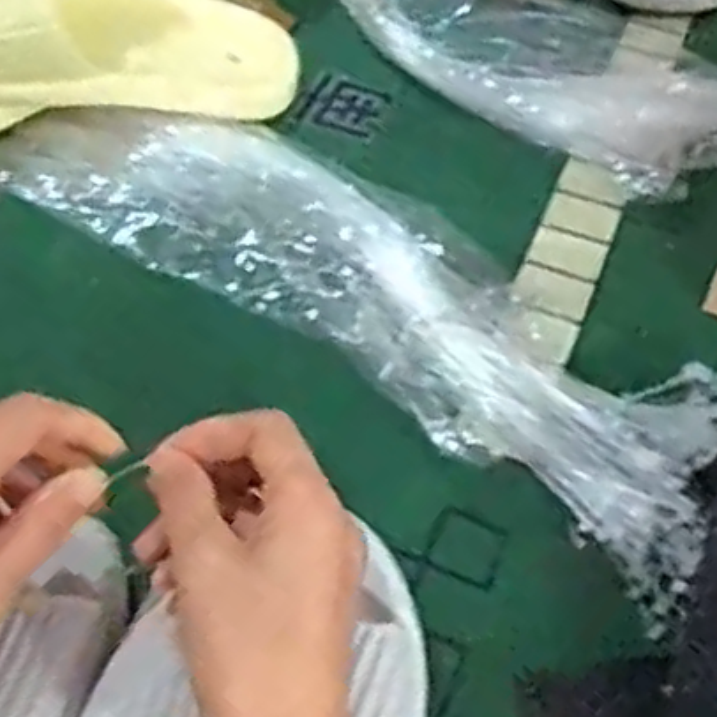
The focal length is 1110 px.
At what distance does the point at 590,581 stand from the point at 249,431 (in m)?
0.17

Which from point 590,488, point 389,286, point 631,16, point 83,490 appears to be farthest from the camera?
point 631,16

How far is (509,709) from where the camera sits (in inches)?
18.00

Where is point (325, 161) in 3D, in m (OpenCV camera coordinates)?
(-0.019, -0.114, 0.630)

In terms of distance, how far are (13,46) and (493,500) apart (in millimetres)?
344

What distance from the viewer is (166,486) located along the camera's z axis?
1.328 feet

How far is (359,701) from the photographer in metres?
0.41

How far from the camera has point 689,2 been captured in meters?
0.75

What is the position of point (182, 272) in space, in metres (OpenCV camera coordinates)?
(-0.093, -0.045, 0.577)

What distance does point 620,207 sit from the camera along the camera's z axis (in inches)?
24.70

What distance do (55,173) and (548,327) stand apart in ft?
0.91

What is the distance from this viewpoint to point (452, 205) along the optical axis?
0.61 metres

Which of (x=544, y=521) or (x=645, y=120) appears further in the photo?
(x=645, y=120)

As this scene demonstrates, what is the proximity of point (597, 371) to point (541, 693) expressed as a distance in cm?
16.6

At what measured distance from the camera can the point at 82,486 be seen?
39.5cm

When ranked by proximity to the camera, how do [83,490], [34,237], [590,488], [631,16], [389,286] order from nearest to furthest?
[83,490]
[590,488]
[389,286]
[34,237]
[631,16]

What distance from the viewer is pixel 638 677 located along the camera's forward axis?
0.46m

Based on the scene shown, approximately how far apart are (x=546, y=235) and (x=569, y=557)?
0.20 metres

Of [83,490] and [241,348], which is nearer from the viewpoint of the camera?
[83,490]

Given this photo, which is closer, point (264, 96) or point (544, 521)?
point (544, 521)

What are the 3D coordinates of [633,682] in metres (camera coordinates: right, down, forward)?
(0.107, 0.126, 0.456)

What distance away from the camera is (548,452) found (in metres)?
0.50

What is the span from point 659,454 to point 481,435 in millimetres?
77
